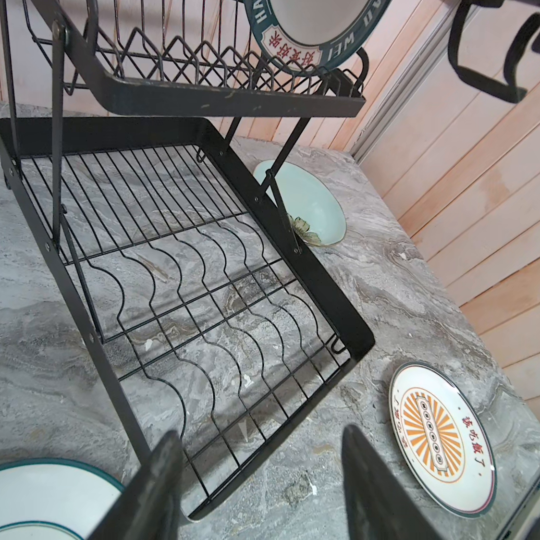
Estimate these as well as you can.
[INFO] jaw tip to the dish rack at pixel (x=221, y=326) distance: 31 cm
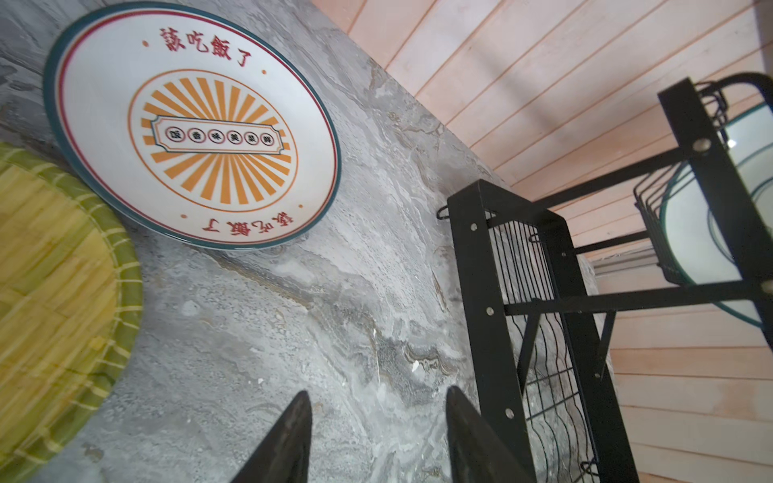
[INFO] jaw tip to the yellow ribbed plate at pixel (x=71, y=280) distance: 19 cm
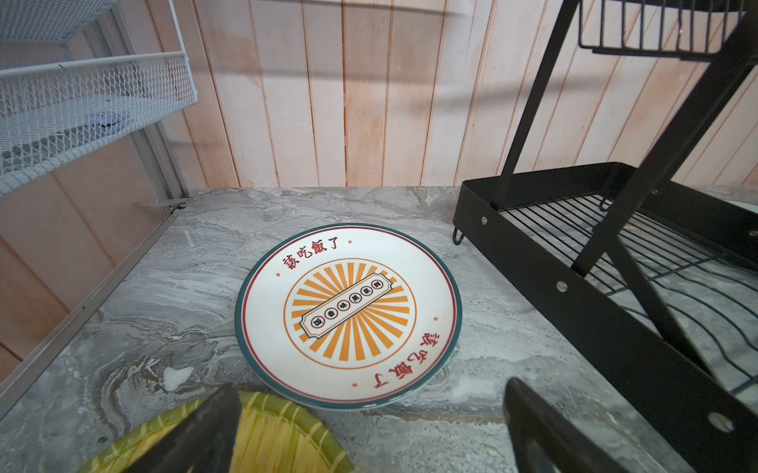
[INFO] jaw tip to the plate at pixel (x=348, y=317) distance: 15 cm
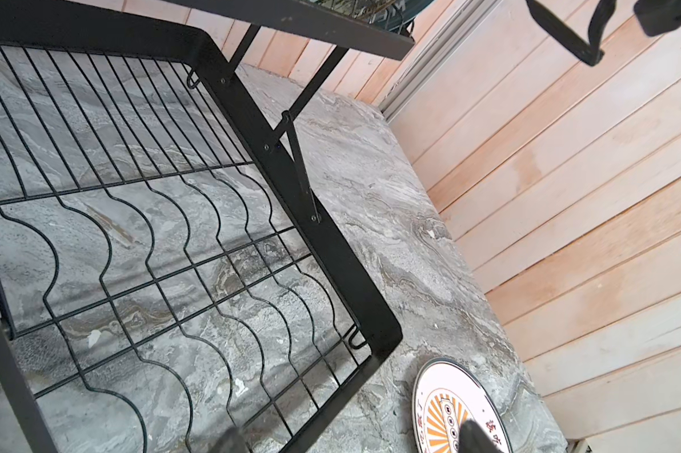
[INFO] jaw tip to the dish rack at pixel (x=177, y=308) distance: 28 cm
